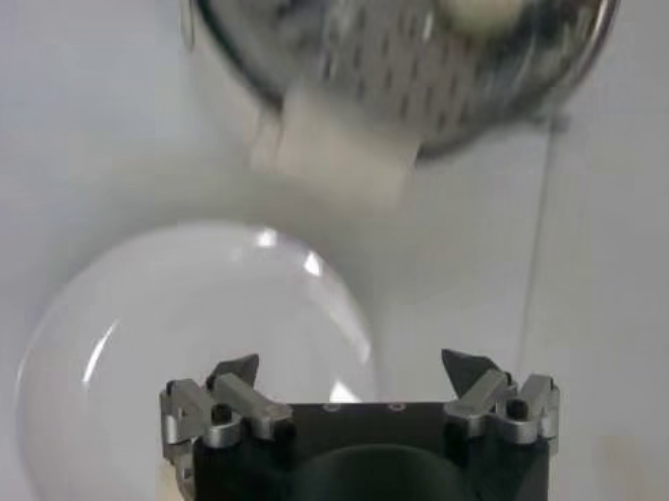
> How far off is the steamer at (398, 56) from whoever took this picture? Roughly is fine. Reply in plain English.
The distance from the camera to the steamer at (398, 56) is 329mm.
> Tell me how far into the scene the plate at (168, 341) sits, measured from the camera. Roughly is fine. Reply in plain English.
The camera is separated from the plate at (168, 341) by 404mm.
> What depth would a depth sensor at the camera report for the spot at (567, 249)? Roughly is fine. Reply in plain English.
Seen from the camera, the spot at (567, 249) lies at a depth of 542mm.
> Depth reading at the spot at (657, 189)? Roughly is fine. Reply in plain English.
Seen from the camera, the spot at (657, 189) lies at a depth of 581mm.
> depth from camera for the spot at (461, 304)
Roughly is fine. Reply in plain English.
The estimated depth of the spot at (461, 304) from the camera is 513mm.
